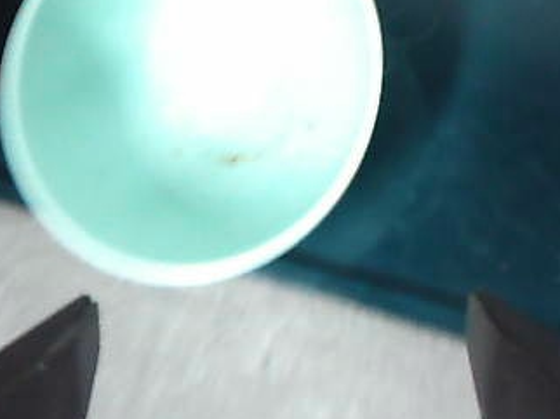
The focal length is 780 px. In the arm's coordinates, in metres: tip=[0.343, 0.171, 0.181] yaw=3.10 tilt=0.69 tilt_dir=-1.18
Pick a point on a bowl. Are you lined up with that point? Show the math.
Bowl: at (190, 77)
Where the gripper would land if lowered straight down: (422, 323)
Gap right in the picture ≈ -0.081 m
Gap up in the picture ≈ 0.088 m
Picture right, in the arm's axes = (cos(yaw), sin(yaw)) = (cos(3.10), sin(3.10)) = (-0.999, 0.042)
Picture up, in the arm's axes = (-sin(yaw), cos(yaw)) = (-0.042, -0.999)
Move = gap right × picture right + gap up × picture up = -0.081 × (-0.999, 0.042) + 0.088 × (-0.042, -0.999) = (0.077, -0.091) m
New position = tip + move = (0.343, 0.171) + (0.077, -0.091) = (0.420, 0.080) m
Length of the move = √(0.077² + (-0.091)²) = 0.119 m
Lined up (within 0.02 m)? 0.119 ≥ 0.02, so no
